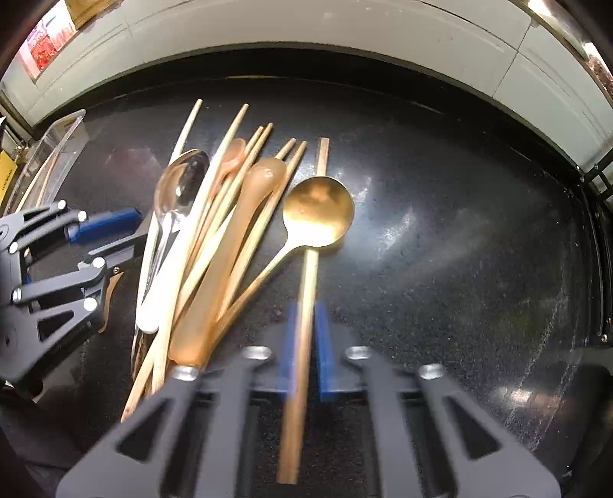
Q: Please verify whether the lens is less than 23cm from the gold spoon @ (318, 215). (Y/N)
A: Y.
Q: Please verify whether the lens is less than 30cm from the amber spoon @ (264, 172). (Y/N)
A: Y.
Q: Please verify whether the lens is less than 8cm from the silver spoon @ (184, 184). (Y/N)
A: N.
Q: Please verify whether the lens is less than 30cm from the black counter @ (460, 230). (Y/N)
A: Y.
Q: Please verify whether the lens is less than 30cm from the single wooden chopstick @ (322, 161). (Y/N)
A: Y.
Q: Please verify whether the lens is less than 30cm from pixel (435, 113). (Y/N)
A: Y.
